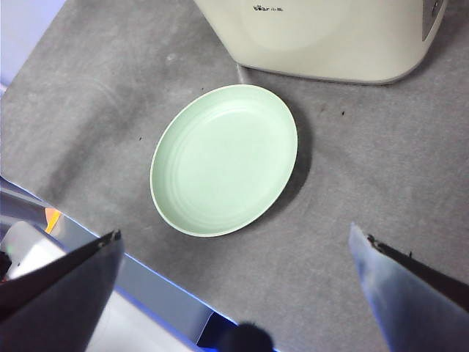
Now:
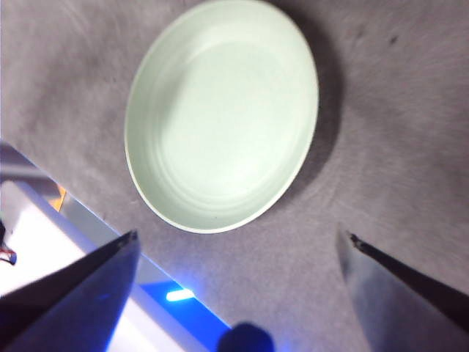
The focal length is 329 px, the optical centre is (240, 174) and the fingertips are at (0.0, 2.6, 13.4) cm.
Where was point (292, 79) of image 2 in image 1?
[279, 134]
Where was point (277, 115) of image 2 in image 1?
[268, 156]
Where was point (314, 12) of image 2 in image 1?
[293, 96]
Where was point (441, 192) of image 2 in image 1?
[375, 199]
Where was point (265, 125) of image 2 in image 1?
[259, 163]
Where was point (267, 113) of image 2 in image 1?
[261, 155]
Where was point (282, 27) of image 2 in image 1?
[273, 102]
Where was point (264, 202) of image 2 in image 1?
[256, 211]
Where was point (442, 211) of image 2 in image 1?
[377, 211]
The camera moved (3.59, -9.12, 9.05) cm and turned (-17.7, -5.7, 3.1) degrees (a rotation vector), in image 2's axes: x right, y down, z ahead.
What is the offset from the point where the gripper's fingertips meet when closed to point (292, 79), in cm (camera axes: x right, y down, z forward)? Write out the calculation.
Match in image 1: (279, 134)
Lens distortion: small
With the camera's turn undone = (279, 134) rotated by (17.7, 5.7, -3.1) degrees = (313, 18)
Disparity in y = 18 - 79 = -61 px
Pixels from centre = 18 - 174 = -156 px
Depth = (focal length × move down - pixels from centre × move ahead) / disparity = (329 × (-9.12) - (-156) × 9.05) / (-61) = (-3000.48 - (-1411.8)) / (-61) = -1588.68 / (-61) = 26.0 cm
Right of the camera = (x - centre x) × depth / focal length = (292 - 240) × 26.0 / 329 = 4.1 cm
Down from the camera = (y - centre y) × depth / focal length = (79 - 174) × 26.0 / 329 = -7.5 cm
Offset = (right, down, depth) - fingertips = (4.1, -7.5, 26.0) - (0.0, 2.6, 13.4) = (4.1, -10.1, 12.6) cm
Would the fingertips close on that exact spot? no
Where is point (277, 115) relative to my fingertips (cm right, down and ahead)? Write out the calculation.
Match in image 1: (268, 156)
Lens distortion: small
With the camera's turn undone = (268, 156) rotated by (17.7, 5.7, -3.1) degrees = (301, 45)
Disparity in y = 45 - 115 = -70 px
Pixels from centre = 45 - 174 = -129 px
Depth = (focal length × move down - pixels from centre × move ahead) / disparity = (329 × (-9.12) - (-129) × 9.05) / (-70) = (-3000.48 - (-1167.45)) / (-70) = -1833.03 / (-70) = 26.2 cm
Right of the camera = (x - centre x) × depth / focal length = (277 - 240) × 26.2 / 329 = 2.9 cm
Down from the camera = (y - centre y) × depth / focal length = (115 - 174) × 26.2 / 329 = -4.7 cm
Offset = (right, down, depth) - fingertips = (2.9, -4.7, 26.2) - (0.0, 2.6, 13.4) = (2.9, -7.3, 12.8) cm
Would the fingertips close on that exact spot? no
